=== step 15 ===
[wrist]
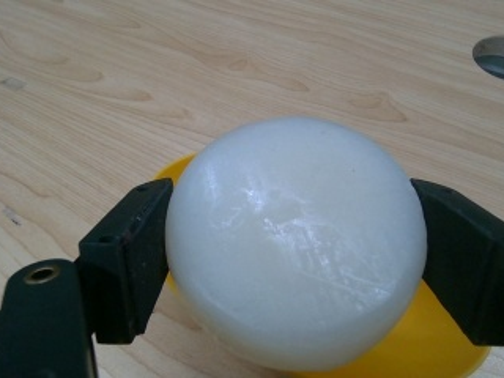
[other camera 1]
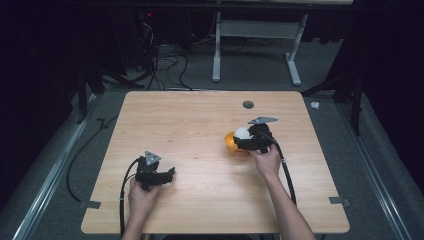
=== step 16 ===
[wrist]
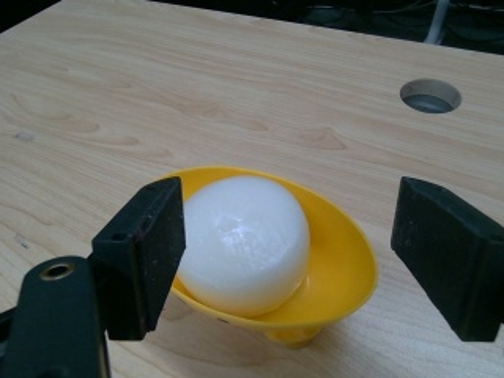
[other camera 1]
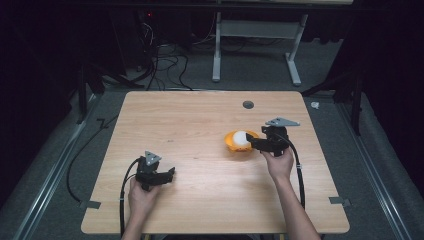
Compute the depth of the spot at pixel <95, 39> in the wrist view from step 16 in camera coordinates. 0.434 metres
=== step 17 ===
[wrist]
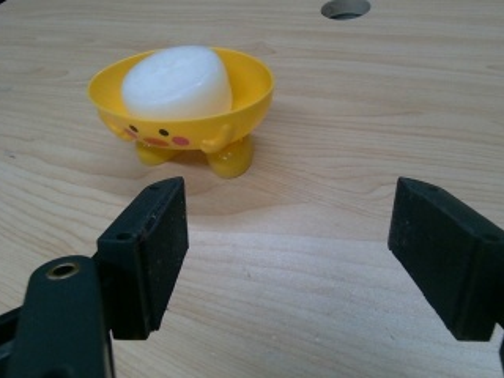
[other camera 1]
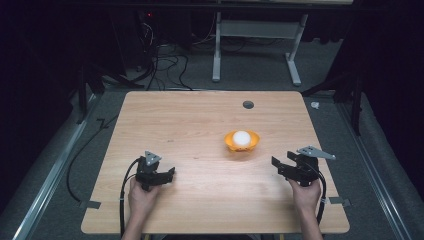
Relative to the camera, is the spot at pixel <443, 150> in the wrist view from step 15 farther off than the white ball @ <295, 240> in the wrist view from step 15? Yep
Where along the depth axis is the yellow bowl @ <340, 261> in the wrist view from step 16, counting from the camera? 0.163 metres
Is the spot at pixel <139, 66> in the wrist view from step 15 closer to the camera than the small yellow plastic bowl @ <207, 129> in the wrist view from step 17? Nope
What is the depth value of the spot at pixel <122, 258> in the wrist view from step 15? 0.067 metres
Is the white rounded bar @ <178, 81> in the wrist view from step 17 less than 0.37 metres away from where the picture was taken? Yep
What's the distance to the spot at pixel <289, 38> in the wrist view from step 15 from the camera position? 0.269 metres
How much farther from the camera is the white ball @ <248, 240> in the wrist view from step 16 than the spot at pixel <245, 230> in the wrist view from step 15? 0.074 metres
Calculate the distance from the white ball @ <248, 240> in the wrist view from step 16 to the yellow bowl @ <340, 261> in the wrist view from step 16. 0.048 metres
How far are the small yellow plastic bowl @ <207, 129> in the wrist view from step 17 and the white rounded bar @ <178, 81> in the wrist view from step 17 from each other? 0.034 metres
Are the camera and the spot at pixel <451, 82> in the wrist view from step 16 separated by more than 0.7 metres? Nope
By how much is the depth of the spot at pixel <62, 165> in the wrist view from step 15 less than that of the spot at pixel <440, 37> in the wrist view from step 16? 1.187 metres
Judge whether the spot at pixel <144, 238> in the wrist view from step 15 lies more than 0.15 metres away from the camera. Nope
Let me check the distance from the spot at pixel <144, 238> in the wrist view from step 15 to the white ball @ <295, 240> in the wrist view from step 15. 0.033 metres
